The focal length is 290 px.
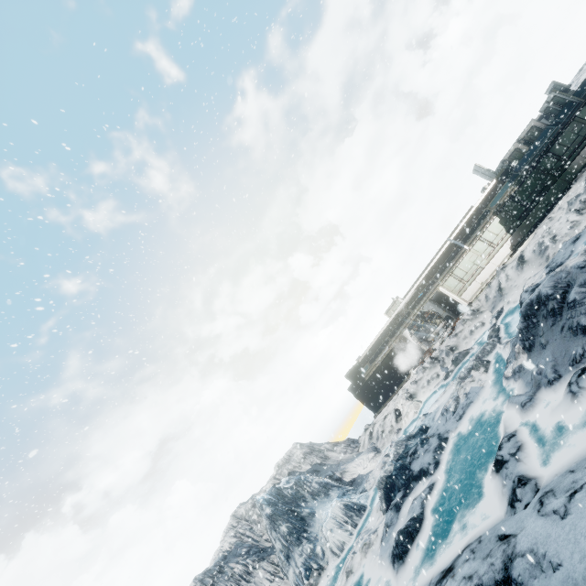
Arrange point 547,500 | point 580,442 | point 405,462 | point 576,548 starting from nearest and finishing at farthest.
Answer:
point 576,548 < point 547,500 < point 580,442 < point 405,462

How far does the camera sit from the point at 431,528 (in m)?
10.2

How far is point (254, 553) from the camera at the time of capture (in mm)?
20719

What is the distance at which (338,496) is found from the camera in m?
20.4

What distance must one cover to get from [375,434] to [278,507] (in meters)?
9.64

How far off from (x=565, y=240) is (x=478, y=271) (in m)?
7.57

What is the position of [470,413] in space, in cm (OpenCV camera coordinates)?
(812, 552, 1342)

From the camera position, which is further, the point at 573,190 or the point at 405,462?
the point at 573,190

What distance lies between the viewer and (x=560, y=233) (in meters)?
17.7

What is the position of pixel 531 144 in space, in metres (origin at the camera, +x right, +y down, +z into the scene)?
(19.21, -11.98, 23.59)

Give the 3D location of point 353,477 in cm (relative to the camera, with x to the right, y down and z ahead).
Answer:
(464, 1407, 2234)

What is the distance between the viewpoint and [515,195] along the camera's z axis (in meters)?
22.9

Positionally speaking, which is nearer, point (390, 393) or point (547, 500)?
point (547, 500)

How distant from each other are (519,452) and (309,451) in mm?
22417

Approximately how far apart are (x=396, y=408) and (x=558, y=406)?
17045 millimetres

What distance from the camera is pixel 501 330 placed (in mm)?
17141

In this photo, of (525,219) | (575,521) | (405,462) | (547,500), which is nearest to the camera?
(575,521)

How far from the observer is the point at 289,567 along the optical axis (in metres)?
18.0

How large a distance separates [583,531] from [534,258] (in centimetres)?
1870

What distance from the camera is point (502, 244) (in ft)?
77.5

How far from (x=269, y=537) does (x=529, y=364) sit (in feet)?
69.2

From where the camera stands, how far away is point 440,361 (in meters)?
22.9

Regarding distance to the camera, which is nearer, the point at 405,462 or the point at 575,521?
the point at 575,521
